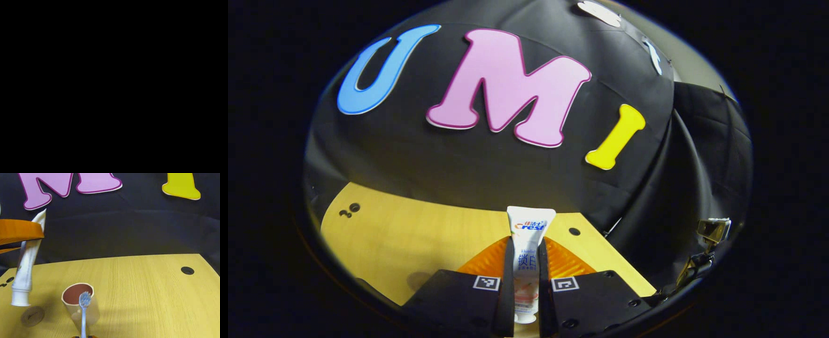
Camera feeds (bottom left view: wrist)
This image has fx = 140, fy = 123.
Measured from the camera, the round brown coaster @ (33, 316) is 32.1 cm away.
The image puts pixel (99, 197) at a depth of 41.7 cm.
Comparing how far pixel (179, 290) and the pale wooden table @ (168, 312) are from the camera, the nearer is the pale wooden table @ (168, 312).
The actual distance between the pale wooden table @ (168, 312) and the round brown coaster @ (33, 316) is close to 40.7 cm.
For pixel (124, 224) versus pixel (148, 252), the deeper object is pixel (148, 252).
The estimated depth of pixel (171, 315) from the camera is 28.5 cm.
